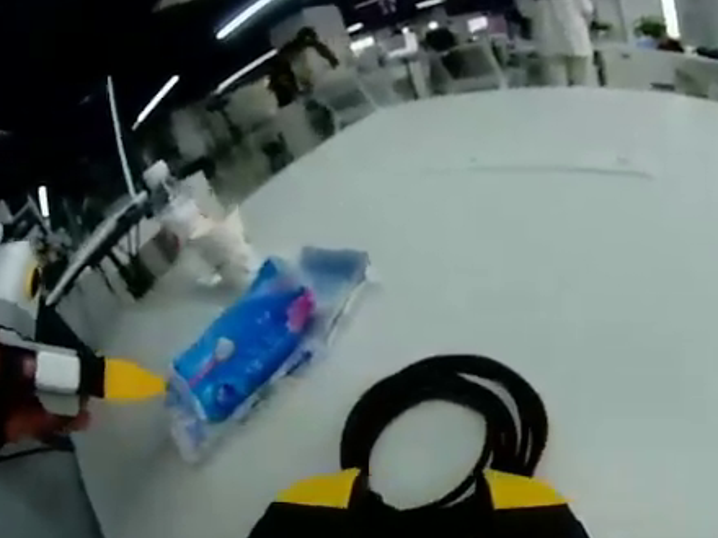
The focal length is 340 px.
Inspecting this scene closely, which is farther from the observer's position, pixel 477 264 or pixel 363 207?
pixel 363 207

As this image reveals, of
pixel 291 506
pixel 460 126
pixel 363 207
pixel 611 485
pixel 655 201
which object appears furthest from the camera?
pixel 460 126

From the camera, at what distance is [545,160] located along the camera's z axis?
1.219 ft

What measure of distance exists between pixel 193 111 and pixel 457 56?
10.941 ft

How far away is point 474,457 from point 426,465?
0.025m

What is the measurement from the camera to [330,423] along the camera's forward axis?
19.6cm

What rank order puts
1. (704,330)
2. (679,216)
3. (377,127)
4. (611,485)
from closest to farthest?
(611,485)
(704,330)
(679,216)
(377,127)

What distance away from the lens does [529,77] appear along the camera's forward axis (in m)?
2.366

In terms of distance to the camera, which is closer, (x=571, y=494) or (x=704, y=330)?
(x=571, y=494)

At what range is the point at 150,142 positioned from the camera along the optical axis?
12.197 ft

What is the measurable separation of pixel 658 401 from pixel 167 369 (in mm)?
419

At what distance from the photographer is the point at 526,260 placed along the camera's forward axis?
24.4 cm

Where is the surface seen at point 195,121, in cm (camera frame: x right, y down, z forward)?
(-218.3, -195.3, 386.6)

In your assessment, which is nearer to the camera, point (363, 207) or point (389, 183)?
point (363, 207)

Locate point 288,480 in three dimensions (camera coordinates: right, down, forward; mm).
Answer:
(-46, 122, 173)

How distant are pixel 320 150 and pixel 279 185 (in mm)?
188

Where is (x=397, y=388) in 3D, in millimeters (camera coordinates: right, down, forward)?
(21, 68, 187)

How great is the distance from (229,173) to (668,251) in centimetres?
439.5

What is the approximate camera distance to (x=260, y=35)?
3.469m

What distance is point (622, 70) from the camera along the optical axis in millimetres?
1867

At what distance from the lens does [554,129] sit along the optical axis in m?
0.459

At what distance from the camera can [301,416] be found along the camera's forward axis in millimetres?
209

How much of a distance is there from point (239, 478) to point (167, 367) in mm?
193
